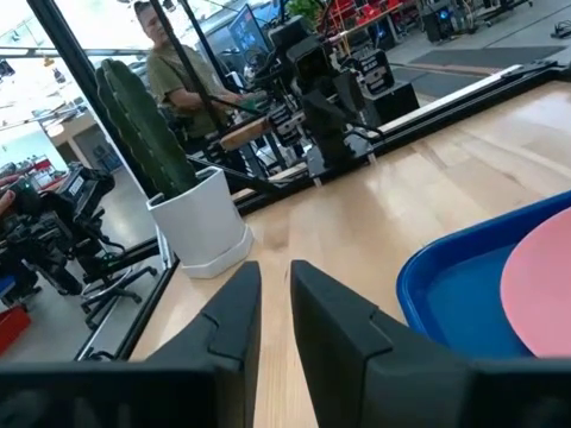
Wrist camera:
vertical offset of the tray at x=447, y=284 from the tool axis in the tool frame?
down: 12.4 cm
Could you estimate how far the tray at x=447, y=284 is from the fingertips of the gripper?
about 29.3 cm
